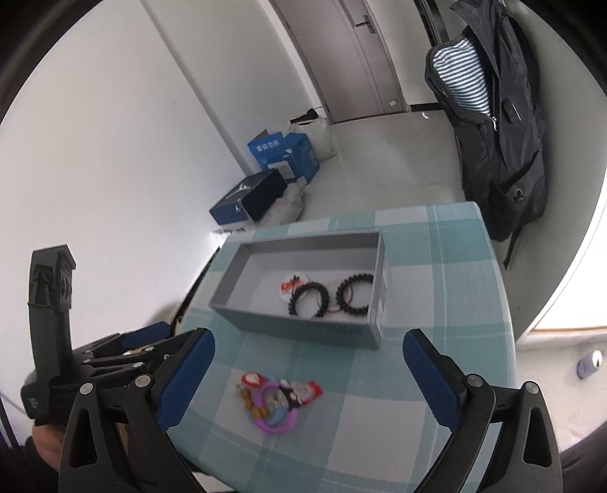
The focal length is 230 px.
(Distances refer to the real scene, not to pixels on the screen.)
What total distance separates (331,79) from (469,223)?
236.3cm

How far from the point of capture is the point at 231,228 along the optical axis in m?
1.124

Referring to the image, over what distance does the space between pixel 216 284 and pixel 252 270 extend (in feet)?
0.323

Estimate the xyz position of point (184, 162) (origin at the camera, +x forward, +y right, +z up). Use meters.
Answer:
(0.958, -0.624, 0.496)

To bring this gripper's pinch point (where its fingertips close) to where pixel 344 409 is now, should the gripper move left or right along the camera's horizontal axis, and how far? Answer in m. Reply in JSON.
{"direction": "right", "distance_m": 0.029}

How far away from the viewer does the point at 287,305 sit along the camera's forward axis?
0.281 m

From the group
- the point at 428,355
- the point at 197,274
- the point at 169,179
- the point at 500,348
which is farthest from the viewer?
the point at 197,274

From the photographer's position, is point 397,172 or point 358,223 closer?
point 358,223

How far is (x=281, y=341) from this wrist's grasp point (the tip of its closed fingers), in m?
0.140

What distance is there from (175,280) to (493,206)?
1186mm

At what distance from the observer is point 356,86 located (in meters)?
1.783

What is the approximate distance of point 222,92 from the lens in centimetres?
108.7

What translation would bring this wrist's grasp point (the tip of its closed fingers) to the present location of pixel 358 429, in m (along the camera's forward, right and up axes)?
(0.034, 0.041, -0.108)

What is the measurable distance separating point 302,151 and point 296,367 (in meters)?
1.347

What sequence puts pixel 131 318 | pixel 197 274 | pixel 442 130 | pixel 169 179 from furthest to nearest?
pixel 442 130, pixel 197 274, pixel 169 179, pixel 131 318

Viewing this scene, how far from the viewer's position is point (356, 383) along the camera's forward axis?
19.3 centimetres

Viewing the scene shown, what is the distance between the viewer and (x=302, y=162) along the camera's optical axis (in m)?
1.337

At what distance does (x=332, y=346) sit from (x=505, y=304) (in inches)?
7.28

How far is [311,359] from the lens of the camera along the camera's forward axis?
0.746 ft

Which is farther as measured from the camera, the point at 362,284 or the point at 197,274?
the point at 197,274

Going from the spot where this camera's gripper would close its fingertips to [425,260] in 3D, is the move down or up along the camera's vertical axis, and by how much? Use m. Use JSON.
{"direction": "up", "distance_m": 0.040}

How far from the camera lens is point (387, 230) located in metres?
0.297

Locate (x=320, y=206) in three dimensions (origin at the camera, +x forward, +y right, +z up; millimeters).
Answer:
(1189, 51, 294)

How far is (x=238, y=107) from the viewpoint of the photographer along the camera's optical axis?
1216 mm

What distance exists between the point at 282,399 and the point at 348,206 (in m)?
1.016

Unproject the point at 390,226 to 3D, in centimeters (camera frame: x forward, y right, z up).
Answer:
(30.0, 10.8, 5.0)

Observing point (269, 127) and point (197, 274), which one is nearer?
point (197, 274)
